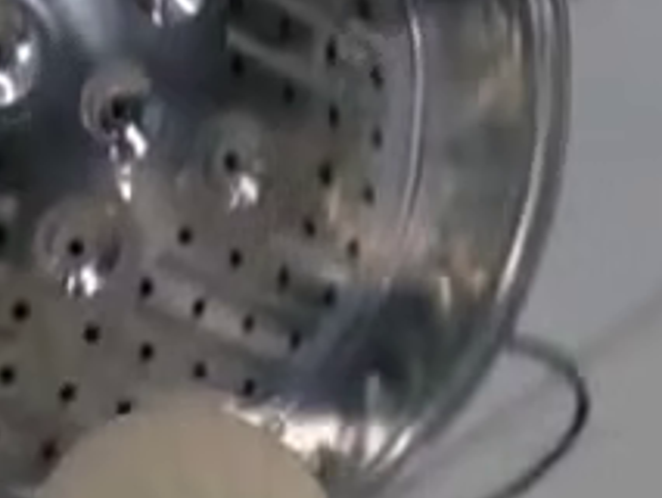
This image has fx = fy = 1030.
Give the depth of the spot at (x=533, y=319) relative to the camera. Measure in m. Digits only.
0.729

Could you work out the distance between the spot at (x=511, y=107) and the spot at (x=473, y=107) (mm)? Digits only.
16

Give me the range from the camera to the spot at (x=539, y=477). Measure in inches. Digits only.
24.2

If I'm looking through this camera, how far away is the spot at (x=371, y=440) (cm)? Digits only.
38.8

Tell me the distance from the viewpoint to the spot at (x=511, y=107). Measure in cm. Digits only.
41.3

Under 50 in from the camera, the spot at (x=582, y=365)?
Yep

